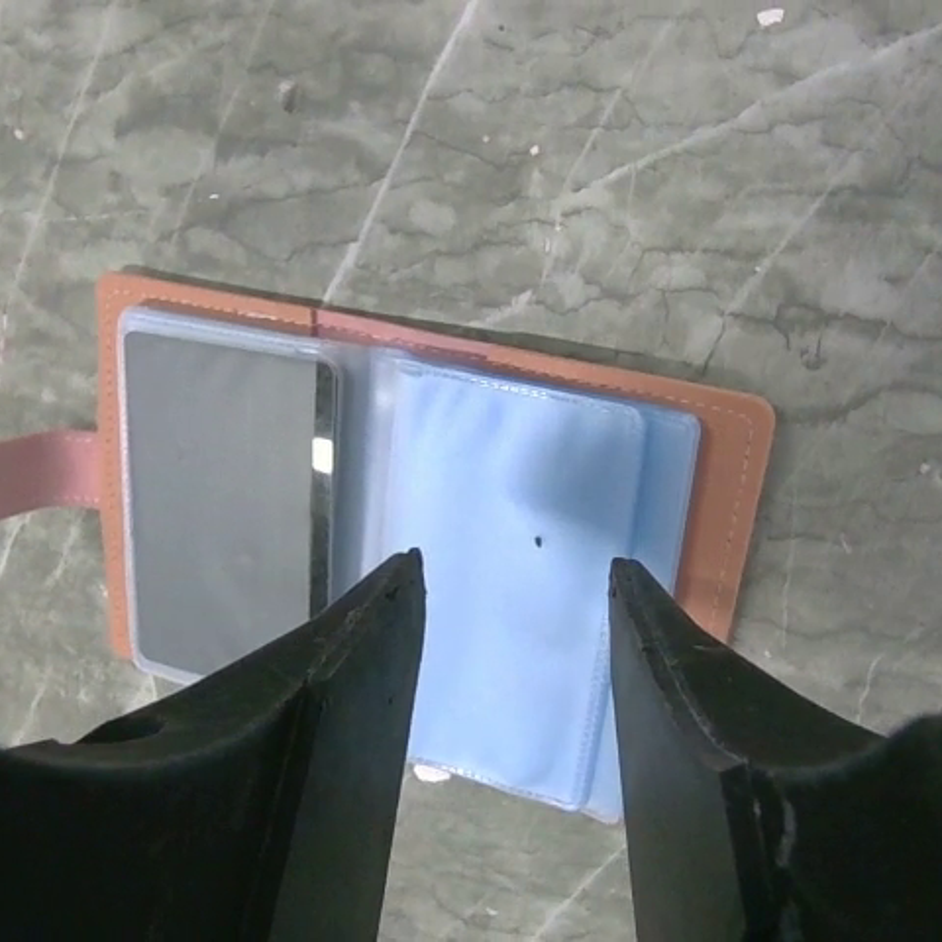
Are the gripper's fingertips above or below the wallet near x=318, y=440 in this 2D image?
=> Below.
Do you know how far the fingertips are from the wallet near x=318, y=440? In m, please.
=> Approx. 0.066 m.
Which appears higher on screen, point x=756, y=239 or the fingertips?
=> Point x=756, y=239.
